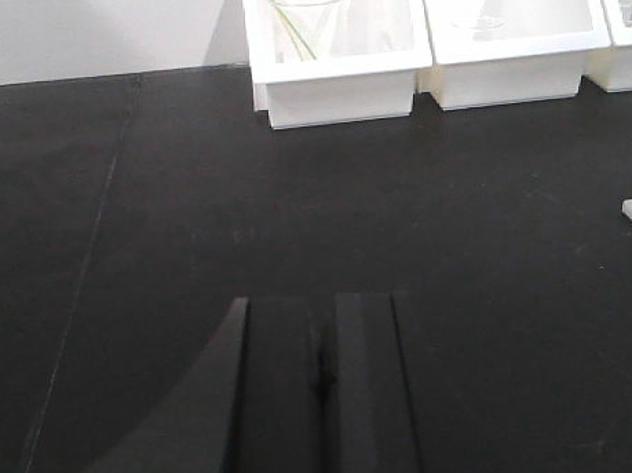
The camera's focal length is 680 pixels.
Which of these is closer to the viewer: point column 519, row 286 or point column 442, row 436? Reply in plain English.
Between point column 519, row 286 and point column 442, row 436, the one closer to the camera is point column 442, row 436.
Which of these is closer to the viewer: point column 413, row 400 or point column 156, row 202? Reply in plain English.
Between point column 413, row 400 and point column 156, row 202, the one closer to the camera is point column 413, row 400.
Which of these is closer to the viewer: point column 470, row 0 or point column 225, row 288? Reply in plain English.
Between point column 470, row 0 and point column 225, row 288, the one closer to the camera is point column 225, row 288.
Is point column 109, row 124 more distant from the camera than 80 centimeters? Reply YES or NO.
NO
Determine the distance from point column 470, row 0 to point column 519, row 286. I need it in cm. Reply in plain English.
The estimated distance from point column 519, row 286 to point column 470, row 0 is 48 centimeters.
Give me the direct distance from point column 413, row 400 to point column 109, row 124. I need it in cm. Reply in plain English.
Going straight from point column 413, row 400 to point column 109, row 124 covers 61 centimeters.
